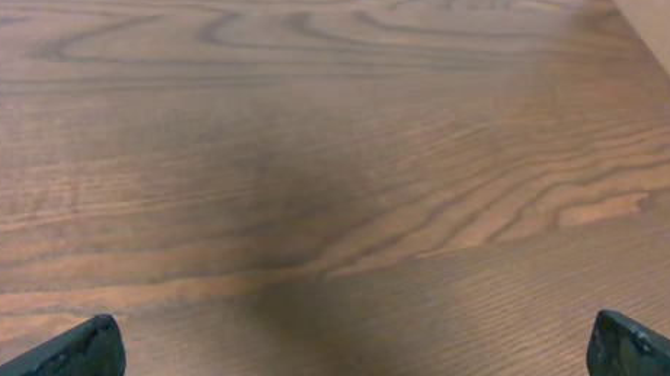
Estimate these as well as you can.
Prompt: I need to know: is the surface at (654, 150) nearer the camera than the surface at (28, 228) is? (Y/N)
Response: N.

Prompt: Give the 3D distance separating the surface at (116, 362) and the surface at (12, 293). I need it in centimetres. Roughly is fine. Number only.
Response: 27

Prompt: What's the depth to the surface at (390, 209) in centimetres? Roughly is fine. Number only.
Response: 40

